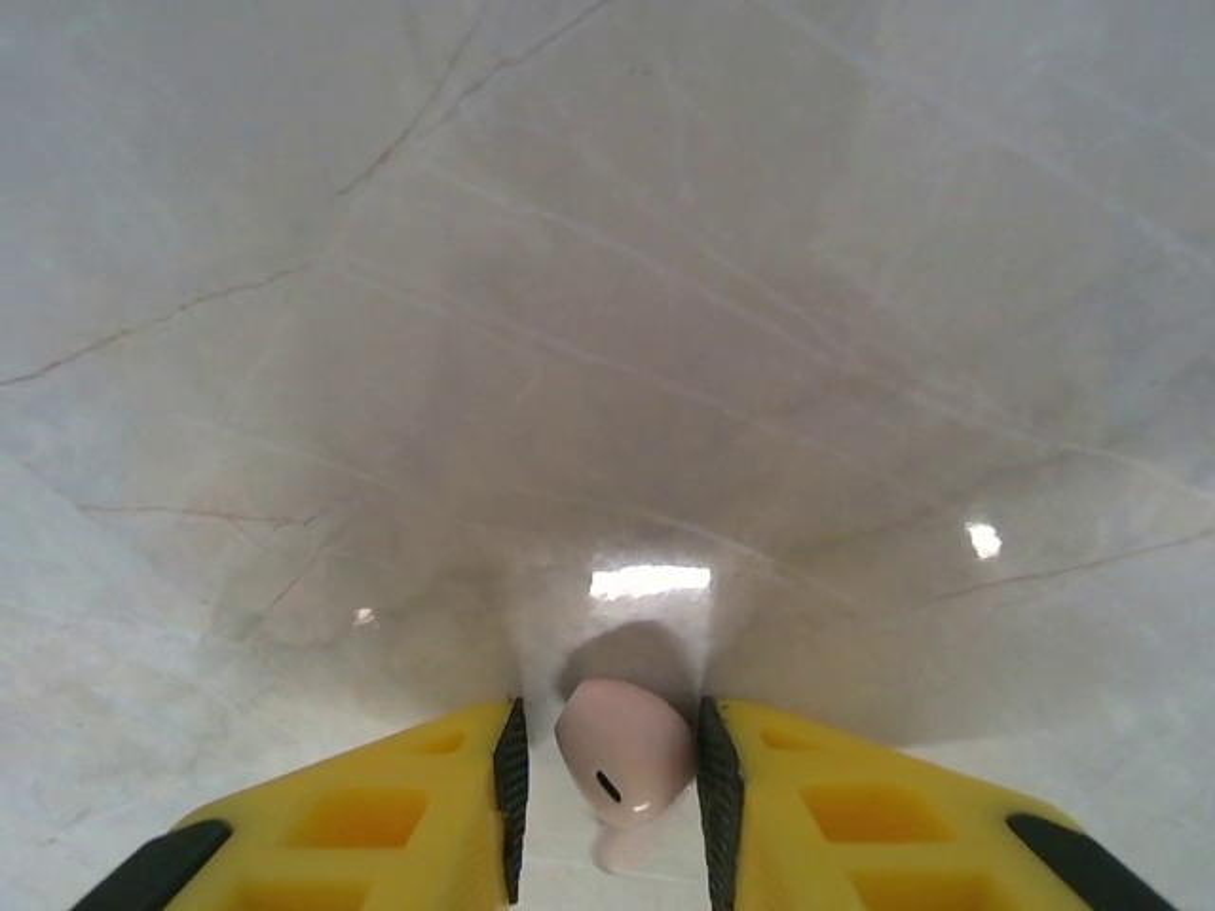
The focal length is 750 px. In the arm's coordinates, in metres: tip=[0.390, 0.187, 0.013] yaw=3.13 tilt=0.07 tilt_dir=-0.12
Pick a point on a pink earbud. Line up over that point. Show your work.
Pink earbud: at (627, 744)
Spot straight below the gripper: (610, 739)
Gap right in the image ~ 0.003 m
Gap up in the image ~ 0.006 m
Image right, in the arm's axes = (cos(yaw), sin(yaw)) = (cos(3.13), sin(3.13)) = (-1.000, 0.012)
Image up, in the arm's axes = (-sin(yaw), cos(yaw)) = (-0.012, -1.000)
Move = gap right * image right + gap up * image up = 0.003 * (-1.000, 0.012) + 0.006 * (-0.012, -1.000) = (-0.003, -0.006) m
New position = tip + move = (0.390, 0.187) + (-0.003, -0.006) = (0.387, 0.181) m
Distance to move = sqrt((-0.003)**2 + (-0.006)**2) = 0.007 m
Already lined up (within 0.02 m)? 0.007 < 0.02, so yes
